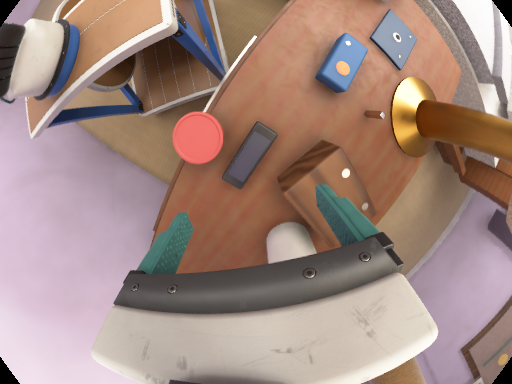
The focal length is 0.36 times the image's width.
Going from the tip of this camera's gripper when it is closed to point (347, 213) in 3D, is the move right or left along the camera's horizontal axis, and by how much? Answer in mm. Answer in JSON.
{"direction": "right", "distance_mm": 58}

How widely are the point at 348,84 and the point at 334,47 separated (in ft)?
0.268

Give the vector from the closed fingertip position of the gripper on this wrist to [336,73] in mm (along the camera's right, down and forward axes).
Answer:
(150, -229, 109)

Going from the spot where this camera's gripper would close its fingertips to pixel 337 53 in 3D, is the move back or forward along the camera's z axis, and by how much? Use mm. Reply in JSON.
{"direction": "forward", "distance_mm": 92}

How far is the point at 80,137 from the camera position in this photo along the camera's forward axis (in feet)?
2.811

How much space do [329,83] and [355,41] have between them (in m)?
0.113

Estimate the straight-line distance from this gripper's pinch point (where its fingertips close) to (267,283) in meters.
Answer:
0.099

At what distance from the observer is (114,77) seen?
50.9 cm

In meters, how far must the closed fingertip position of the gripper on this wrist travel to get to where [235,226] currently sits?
0.298

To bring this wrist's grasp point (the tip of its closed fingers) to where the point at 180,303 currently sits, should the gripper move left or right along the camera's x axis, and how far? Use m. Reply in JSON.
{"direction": "left", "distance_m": 0.022}

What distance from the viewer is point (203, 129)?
294 mm

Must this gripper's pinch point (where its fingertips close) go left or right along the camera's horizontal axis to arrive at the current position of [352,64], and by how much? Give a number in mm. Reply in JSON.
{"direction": "right", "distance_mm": 184}

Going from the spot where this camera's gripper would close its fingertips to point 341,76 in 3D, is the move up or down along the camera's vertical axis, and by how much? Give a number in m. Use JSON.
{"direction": "up", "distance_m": 0.225}

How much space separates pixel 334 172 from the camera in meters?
0.291

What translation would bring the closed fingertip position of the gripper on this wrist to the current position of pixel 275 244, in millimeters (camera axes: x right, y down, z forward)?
(47, 100, 235)

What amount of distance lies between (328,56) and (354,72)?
0.058 metres

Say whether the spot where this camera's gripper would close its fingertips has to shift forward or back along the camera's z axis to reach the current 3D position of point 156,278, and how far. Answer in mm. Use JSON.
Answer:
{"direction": "back", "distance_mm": 88}

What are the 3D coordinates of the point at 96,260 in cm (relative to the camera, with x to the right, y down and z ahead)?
(-59.4, 25.5, 46.5)

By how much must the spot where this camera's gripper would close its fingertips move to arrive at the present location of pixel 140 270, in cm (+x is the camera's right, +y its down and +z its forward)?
(-6.1, 3.0, -7.0)

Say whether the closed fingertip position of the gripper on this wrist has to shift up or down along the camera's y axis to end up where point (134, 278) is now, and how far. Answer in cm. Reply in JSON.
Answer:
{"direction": "down", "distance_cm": 2.5}
